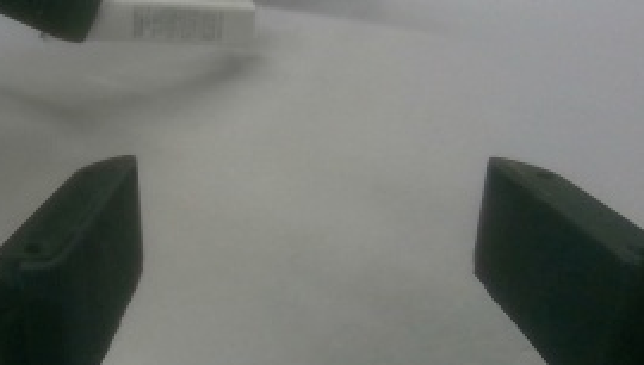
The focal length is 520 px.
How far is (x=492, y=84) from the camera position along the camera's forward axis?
21.8 centimetres

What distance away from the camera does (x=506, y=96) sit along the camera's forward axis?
21.3 cm

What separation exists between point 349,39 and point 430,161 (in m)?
0.085

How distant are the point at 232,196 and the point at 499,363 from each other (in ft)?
0.337

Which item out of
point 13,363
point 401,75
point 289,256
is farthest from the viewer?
point 401,75

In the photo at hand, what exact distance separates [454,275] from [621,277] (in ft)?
0.316

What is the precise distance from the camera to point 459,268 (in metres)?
0.167

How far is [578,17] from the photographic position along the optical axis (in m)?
0.240

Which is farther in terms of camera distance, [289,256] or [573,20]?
[573,20]

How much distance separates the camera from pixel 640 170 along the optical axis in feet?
0.605

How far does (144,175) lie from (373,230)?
3.75 inches

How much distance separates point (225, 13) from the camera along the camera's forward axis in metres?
0.229

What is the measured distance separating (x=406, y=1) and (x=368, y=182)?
12.0 centimetres

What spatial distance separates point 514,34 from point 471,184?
90 millimetres

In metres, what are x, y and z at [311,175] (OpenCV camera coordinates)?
(-0.004, -0.003, 0.197)

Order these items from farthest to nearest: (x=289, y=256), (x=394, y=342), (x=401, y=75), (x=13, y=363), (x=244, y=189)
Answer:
(x=401, y=75) → (x=244, y=189) → (x=289, y=256) → (x=394, y=342) → (x=13, y=363)

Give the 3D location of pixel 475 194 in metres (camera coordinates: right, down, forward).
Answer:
(0.052, 0.004, 0.184)

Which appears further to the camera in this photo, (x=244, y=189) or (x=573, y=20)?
(x=573, y=20)

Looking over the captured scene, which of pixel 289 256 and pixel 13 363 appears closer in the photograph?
pixel 13 363

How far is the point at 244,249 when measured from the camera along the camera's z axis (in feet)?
0.587

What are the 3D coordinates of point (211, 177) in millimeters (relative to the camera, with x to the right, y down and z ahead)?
(-44, -2, 202)

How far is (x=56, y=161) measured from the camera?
0.217 m

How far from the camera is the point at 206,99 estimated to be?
233mm
